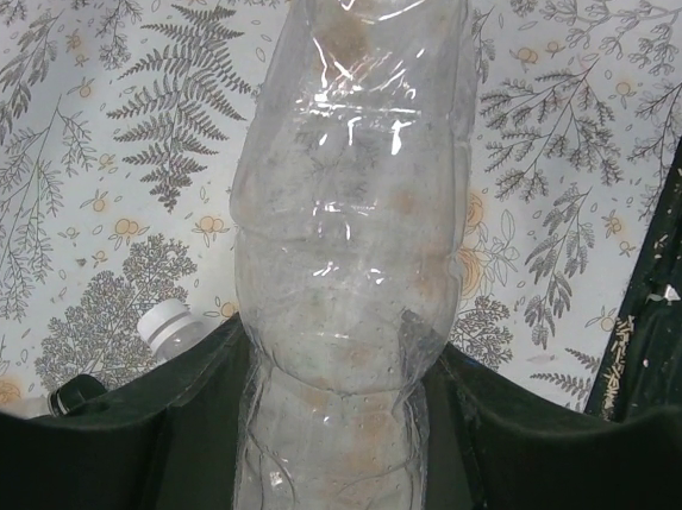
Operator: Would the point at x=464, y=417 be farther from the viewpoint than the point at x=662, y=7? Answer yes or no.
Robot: no
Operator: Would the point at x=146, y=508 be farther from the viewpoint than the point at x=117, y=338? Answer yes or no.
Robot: no
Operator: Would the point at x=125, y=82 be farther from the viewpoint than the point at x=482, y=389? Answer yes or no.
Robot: yes
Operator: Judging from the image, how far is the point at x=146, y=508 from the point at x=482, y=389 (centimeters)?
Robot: ~5.8 cm
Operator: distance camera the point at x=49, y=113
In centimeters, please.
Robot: ~33.7 cm
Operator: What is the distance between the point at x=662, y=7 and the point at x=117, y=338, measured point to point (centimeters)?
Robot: ~43.4 cm
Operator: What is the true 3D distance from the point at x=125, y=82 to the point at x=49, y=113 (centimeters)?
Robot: ~6.0 cm
